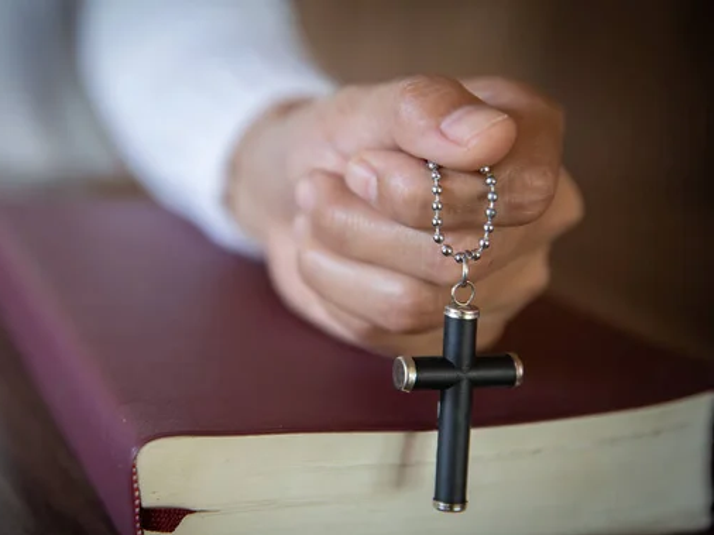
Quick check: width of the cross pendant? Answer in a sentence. For the cross pendant, the width is 1.3 inches.
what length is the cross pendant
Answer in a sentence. The physical length of the cross pendant comes to roughly 2.1 inches.
